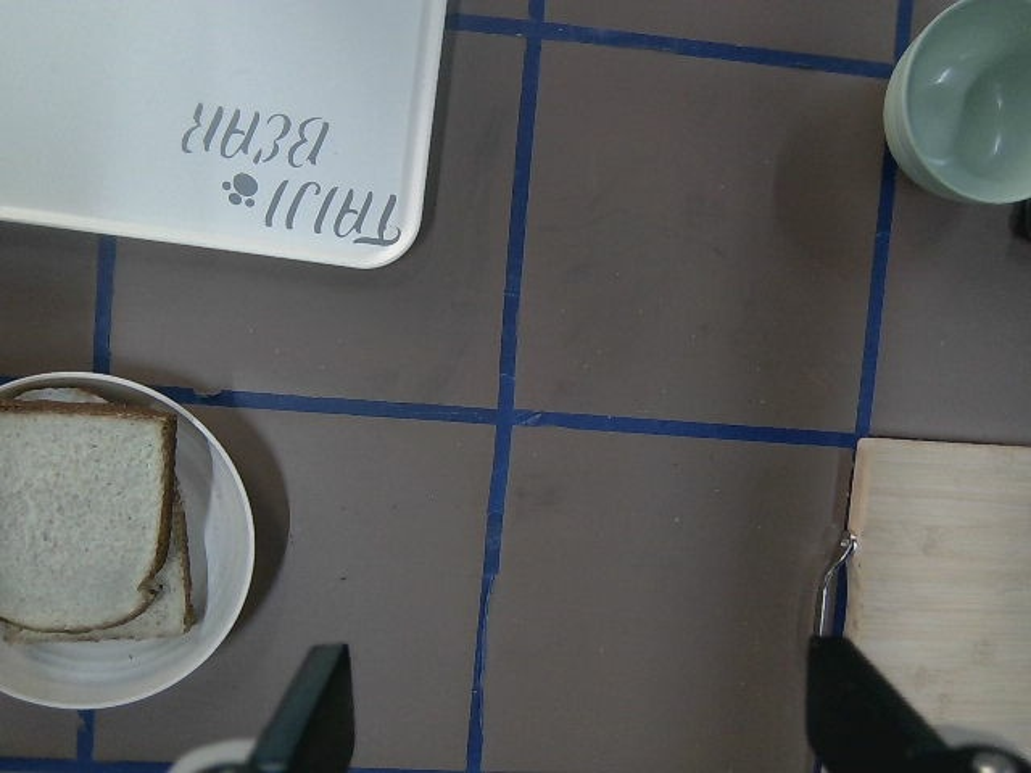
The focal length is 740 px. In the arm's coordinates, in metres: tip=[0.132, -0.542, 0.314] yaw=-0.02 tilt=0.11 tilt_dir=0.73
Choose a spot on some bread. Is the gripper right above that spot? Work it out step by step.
Bread: pixel (87, 467)
Spot straight below the gripper: (499, 470)
Error right in the picture ≈ -0.232 m
Error up in the picture ≈ 0.012 m
Picture right, in the arm's axes = (cos(yaw), sin(yaw)) = (cos(-0.02), sin(-0.02)) = (1.000, -0.020)
Picture up, in the arm's axes = (-sin(yaw), cos(yaw)) = (0.020, 1.000)
Move = error right · picture right + error up · picture up = -0.232 · (1.000, -0.020) + 0.012 · (0.020, 1.000) = (-0.232, 0.017) m
Target = tip + move = (0.132, -0.542) + (-0.232, 0.017) = (-0.100, -0.525) m
Length of the move = √((-0.232)² + 0.017²) = 0.233 m
Lined up (within 0.02 m)? 0.233 ≥ 0.02, so no
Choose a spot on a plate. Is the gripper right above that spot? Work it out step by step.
Plate: pixel (62, 675)
Spot straight below the gripper: (499, 470)
Error right in the picture ≈ -0.269 m
Error up in the picture ≈ -0.118 m
Picture right, in the arm's axes = (cos(yaw), sin(yaw)) = (cos(-0.02), sin(-0.02)) = (1.000, -0.020)
Picture up, in the arm's axes = (-sin(yaw), cos(yaw)) = (0.020, 1.000)
Move = error right · picture right + error up · picture up = -0.269 · (1.000, -0.020) + (-0.118) · (0.020, 1.000) = (-0.271, -0.113) m
Target = tip + move = (0.132, -0.542) + (-0.271, -0.113) = (-0.139, -0.655) m
Length of the move = √((-0.271)² + (-0.113)²) = 0.294 m
Lined up (within 0.02 m)? 0.294 ≥ 0.02, so no
